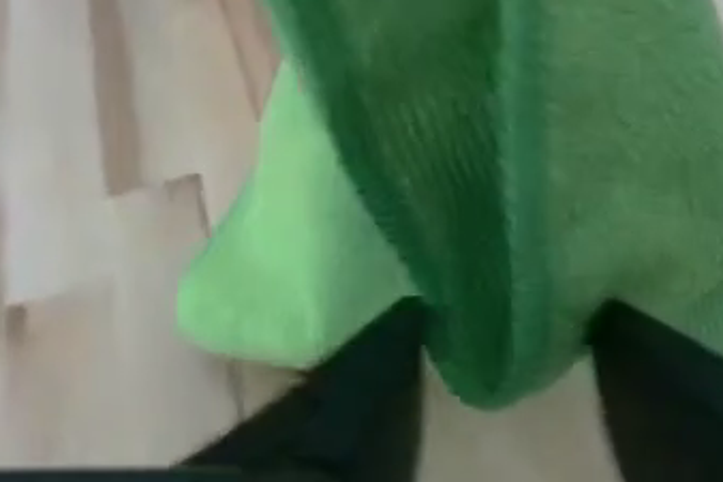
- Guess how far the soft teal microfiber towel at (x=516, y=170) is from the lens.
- 96 mm
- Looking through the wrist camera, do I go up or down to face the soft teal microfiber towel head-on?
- up
